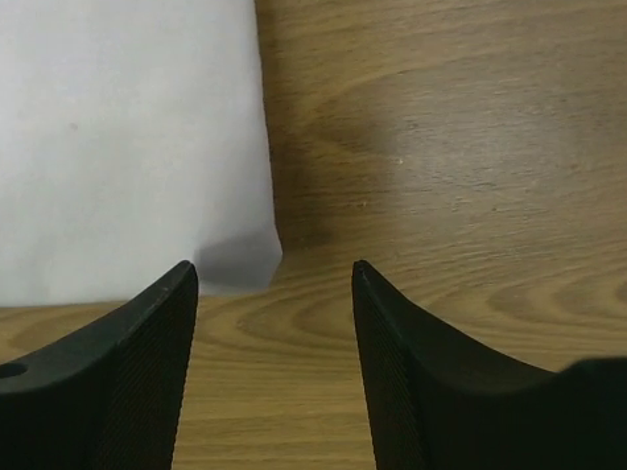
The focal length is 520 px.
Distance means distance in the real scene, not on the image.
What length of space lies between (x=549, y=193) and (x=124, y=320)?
0.13 m

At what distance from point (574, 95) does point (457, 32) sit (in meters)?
0.04

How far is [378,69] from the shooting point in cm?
14.4

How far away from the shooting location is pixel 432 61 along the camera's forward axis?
0.470 feet

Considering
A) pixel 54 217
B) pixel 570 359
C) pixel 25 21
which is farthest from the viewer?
pixel 570 359

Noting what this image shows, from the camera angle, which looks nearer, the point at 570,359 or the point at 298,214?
the point at 298,214

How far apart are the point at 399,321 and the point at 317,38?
83mm

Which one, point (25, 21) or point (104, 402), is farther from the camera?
point (25, 21)

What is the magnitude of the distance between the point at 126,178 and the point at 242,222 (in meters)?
0.04

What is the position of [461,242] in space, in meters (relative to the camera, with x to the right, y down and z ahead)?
(0.047, 0.002, 0.169)

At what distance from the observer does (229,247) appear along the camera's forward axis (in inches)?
6.14

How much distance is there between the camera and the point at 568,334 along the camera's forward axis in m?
0.18

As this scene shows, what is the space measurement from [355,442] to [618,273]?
114mm

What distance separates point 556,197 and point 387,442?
3.95 inches

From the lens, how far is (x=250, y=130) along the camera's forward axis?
0.14 meters

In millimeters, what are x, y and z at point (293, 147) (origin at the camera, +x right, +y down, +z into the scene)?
(-6, -26, 155)

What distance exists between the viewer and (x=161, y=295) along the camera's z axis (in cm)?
11.6

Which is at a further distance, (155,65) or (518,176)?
(518,176)

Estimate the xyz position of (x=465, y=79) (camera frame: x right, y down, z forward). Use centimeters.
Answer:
(4.3, -4.4, 14.6)

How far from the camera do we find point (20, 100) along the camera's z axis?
0.14 m

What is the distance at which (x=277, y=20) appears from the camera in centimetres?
13.9

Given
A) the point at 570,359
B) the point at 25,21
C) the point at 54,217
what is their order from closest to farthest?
the point at 25,21
the point at 54,217
the point at 570,359

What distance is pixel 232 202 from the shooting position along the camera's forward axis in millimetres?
149
